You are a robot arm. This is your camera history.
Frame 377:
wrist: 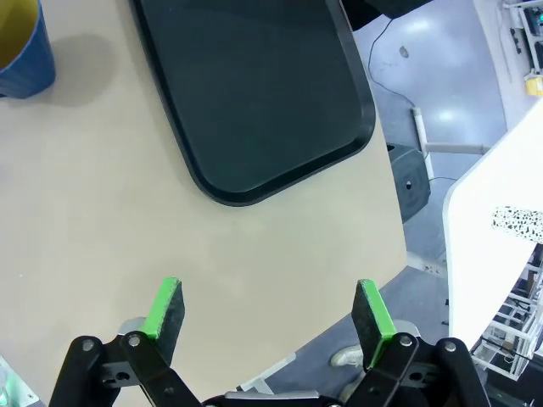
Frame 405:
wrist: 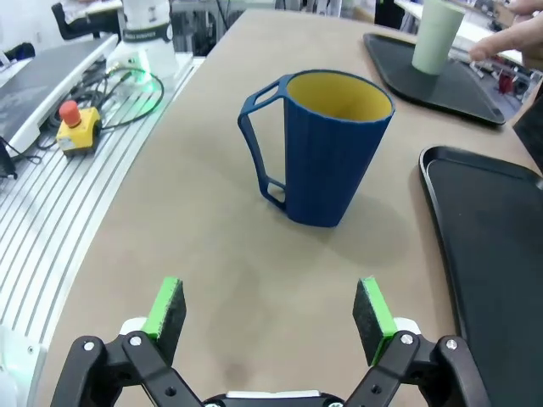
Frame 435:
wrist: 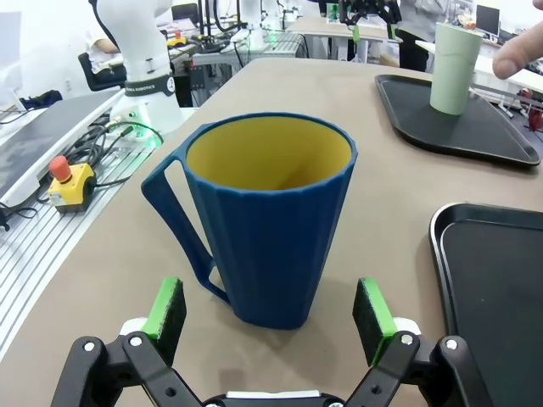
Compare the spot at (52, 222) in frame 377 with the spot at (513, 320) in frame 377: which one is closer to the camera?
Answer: spot at (52, 222) in frame 377
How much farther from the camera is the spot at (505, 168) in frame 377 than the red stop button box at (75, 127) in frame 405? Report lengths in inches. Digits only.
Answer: 7.0
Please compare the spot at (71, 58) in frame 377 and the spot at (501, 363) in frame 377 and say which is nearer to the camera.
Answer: spot at (71, 58) in frame 377
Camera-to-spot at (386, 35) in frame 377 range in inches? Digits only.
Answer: 59.3
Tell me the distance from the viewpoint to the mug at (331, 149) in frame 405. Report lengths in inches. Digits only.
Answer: 7.6
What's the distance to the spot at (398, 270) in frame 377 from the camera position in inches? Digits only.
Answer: 19.7
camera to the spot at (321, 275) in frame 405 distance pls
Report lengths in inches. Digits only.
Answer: 9.5
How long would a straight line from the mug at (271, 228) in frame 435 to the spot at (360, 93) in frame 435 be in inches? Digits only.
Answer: 19.8
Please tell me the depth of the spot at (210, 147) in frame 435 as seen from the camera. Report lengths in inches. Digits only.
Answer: 6.1
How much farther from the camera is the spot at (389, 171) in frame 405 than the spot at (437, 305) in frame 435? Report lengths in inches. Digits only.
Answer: 5.2
